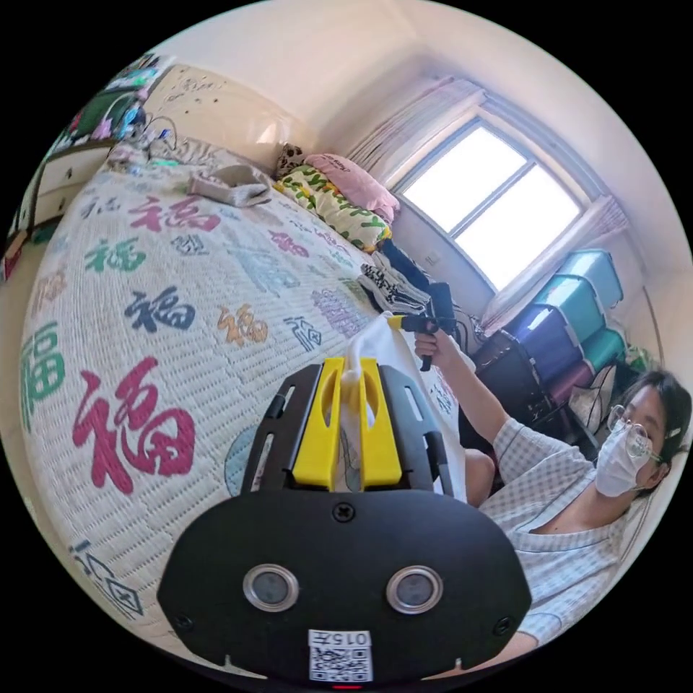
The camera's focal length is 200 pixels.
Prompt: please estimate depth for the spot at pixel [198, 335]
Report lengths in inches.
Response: 7.5 in

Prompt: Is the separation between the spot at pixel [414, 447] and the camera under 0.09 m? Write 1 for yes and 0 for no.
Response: 1

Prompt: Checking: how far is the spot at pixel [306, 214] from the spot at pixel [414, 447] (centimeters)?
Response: 122.0 cm

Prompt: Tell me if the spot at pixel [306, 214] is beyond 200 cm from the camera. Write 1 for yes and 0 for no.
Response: 0

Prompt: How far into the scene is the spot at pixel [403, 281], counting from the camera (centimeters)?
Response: 62.1 cm

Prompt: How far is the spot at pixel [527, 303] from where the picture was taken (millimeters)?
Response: 1100 mm

